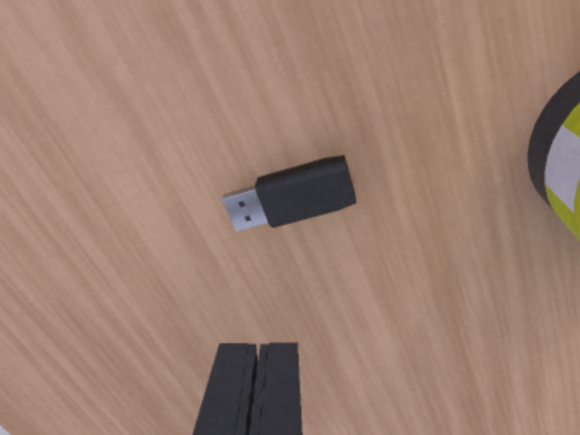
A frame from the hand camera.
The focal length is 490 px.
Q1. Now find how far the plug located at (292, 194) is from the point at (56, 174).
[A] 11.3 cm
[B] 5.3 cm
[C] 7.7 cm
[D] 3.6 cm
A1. [C] 7.7 cm

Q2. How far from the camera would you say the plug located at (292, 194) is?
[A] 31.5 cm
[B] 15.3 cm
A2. [B] 15.3 cm

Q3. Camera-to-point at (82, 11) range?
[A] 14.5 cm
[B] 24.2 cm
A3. [A] 14.5 cm

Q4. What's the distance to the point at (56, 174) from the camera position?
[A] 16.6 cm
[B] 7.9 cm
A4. [A] 16.6 cm

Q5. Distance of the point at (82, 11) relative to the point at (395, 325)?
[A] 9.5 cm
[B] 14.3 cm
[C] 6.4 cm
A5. [B] 14.3 cm

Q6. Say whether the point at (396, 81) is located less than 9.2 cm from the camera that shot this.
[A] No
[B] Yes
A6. [A] No

